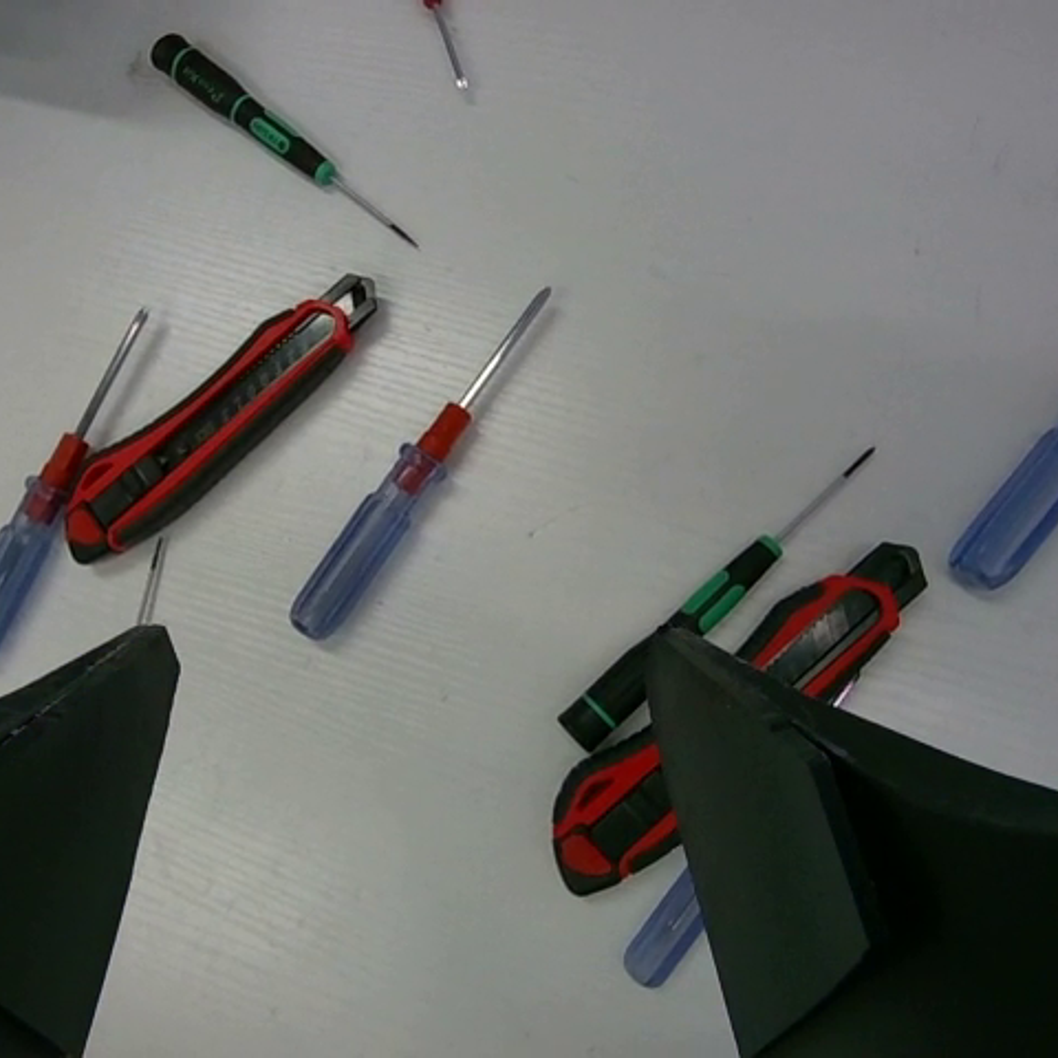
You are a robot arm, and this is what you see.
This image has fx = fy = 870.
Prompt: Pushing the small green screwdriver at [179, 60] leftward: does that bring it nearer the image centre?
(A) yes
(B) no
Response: (B)

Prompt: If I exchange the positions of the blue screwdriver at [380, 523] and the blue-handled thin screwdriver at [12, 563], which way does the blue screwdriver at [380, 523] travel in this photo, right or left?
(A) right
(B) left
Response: (B)

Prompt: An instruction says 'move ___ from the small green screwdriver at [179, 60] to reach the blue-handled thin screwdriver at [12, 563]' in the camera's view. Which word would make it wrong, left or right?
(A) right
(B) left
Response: (A)

